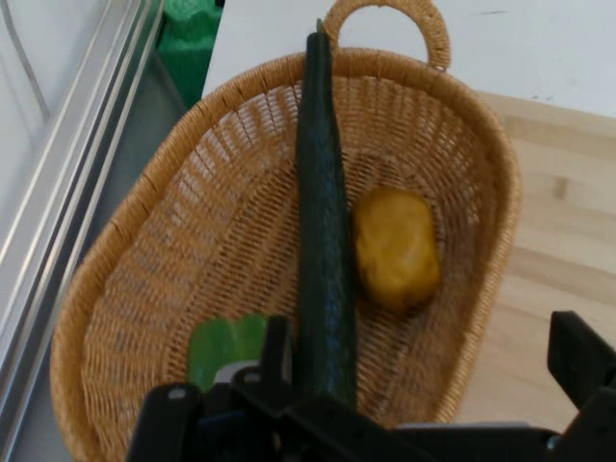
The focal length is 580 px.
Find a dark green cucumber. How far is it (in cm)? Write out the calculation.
Location: (325, 293)
Opposite edges: (299, 218), (347, 218)
Size in the image = 347 - 299 = 48 px
Physical size ≈ 3.4 cm
Distance = focal length × physical size / size in the image = 580 × 3.4 / 48 = 41.1 cm
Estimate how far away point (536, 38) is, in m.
0.560
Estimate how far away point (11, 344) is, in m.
0.497
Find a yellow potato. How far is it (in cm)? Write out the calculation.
Location: (397, 257)
Opposite edges: (387, 188), (404, 311)
Size in the image = √((404 - 387)² + (311 - 188)²) = 124 px
Physical size ≈ 8.7 cm
Distance = focal length × physical size / size in the image = 580 × 8.7 / 124 = 40.7 cm
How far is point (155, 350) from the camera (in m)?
0.432
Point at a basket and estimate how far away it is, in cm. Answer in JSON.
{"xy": [197, 247], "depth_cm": 46.9}
